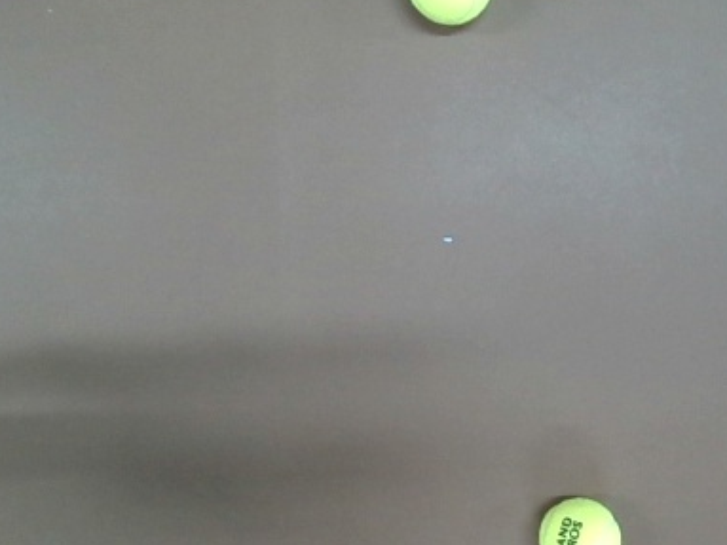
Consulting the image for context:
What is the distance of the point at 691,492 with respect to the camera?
1.982 ft

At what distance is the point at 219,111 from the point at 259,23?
0.249 feet

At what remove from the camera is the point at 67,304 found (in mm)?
656

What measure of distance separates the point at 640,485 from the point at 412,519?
204mm

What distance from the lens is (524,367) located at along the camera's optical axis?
61.4 centimetres

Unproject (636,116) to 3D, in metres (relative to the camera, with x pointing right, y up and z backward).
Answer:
(0.223, 0.127, -0.590)

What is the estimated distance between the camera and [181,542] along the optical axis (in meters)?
0.660

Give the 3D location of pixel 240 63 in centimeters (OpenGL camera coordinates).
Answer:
(-9.7, 16.6, -62.5)

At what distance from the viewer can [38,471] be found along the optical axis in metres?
0.670

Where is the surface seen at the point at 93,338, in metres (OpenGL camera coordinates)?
(-0.228, -0.059, -0.655)

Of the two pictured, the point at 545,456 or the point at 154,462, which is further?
the point at 154,462

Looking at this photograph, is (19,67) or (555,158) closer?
(555,158)

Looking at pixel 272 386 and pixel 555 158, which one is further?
pixel 272 386

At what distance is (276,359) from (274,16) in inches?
10.97

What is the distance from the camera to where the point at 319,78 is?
618 mm

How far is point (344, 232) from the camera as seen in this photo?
0.624 m

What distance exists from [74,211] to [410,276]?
28.4 cm

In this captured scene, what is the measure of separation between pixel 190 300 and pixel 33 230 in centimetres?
14.2

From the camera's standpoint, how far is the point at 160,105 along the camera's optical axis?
2.082 feet

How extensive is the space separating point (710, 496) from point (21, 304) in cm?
62.0

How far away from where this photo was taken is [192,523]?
65.7 cm
